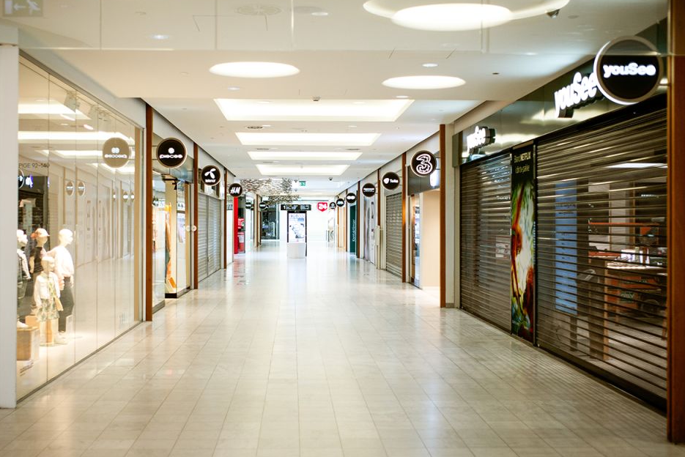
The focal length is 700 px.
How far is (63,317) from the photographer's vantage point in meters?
7.31

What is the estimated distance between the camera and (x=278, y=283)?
17821 millimetres

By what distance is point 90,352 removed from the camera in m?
8.29

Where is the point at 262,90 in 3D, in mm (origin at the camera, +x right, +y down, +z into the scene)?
(-1041, -1799, 9093)

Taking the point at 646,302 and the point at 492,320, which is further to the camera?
the point at 492,320

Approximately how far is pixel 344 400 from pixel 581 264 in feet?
9.93

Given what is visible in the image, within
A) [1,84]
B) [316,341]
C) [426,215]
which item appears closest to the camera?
[1,84]

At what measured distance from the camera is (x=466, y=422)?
5577 millimetres

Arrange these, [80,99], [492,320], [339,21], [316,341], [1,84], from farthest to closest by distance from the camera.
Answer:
[492,320], [316,341], [80,99], [1,84], [339,21]

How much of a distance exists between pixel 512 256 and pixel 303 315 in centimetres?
381

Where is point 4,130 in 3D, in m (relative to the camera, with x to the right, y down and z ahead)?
(-2.86, -0.83, 5.84)

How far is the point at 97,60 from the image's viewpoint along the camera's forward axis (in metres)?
7.18

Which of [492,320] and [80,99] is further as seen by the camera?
[492,320]

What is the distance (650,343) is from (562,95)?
9.86 ft

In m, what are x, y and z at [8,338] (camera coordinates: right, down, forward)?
(-2.87, 0.95, 5.96)

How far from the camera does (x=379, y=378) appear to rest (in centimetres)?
718

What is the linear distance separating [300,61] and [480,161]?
5.05 metres

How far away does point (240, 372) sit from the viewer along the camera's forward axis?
738 centimetres

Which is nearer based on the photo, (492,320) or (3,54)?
(3,54)

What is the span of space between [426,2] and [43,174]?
14.2ft

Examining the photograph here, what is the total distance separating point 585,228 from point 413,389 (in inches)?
98.7

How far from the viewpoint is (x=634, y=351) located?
6383 millimetres

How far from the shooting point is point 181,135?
14.5 metres
